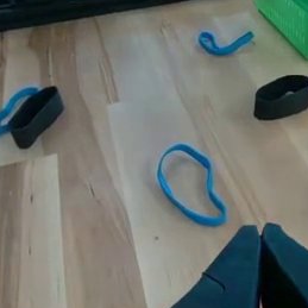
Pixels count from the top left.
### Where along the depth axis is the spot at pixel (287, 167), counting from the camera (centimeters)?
approx. 27.4 cm

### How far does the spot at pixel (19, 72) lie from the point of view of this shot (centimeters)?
approx. 41.1 cm

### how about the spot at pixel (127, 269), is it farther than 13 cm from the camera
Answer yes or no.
yes

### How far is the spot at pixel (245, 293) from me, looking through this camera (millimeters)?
approx. 63 mm

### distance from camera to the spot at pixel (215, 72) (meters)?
approx. 0.370 m

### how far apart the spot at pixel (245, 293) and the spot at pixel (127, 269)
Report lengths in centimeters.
approx. 18.3 cm

